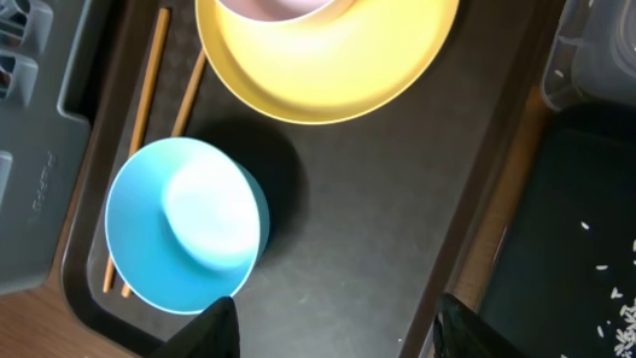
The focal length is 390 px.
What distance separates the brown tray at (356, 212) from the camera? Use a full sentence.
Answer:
The camera is separated from the brown tray at (356, 212) by 280 mm.
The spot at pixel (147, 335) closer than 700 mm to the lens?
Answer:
Yes.
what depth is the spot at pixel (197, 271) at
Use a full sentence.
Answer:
The spot at pixel (197, 271) appears at a camera distance of 305 mm.
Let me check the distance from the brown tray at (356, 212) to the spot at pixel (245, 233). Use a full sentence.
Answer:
The straight-line distance between the brown tray at (356, 212) and the spot at pixel (245, 233) is 87 mm.
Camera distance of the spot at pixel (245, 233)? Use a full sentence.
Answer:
The photo places the spot at pixel (245, 233) at a depth of 299 mm.
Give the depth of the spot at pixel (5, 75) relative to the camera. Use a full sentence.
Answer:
The distance between the lens and the spot at pixel (5, 75) is 278 mm.
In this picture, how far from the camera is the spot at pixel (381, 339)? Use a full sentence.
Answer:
The camera sees the spot at pixel (381, 339) at a depth of 276 mm.
